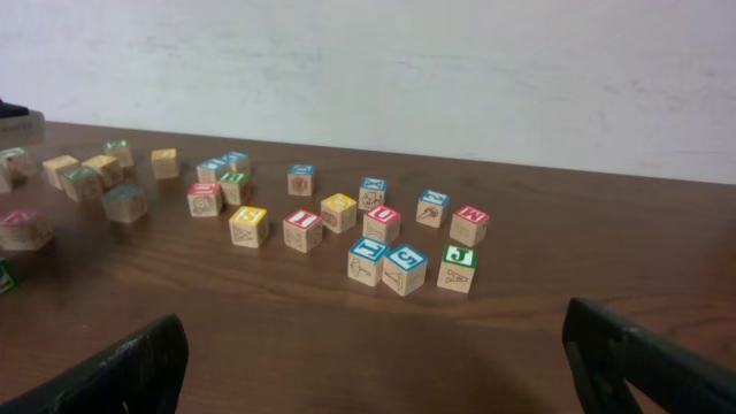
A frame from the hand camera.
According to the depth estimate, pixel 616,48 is 50.9 centimeters from the camera.
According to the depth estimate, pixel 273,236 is 40.9 centimeters from the camera.
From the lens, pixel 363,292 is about 34.4 centimeters away.
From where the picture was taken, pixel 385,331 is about 30.7 centimeters away.
